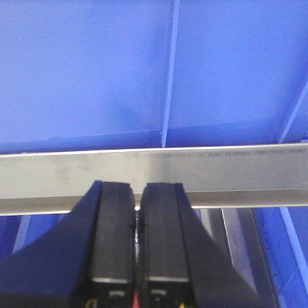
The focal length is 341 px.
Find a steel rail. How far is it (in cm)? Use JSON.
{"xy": [247, 172], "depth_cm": 30.7}
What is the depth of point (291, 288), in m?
0.651
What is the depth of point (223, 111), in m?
0.262
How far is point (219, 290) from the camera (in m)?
0.066
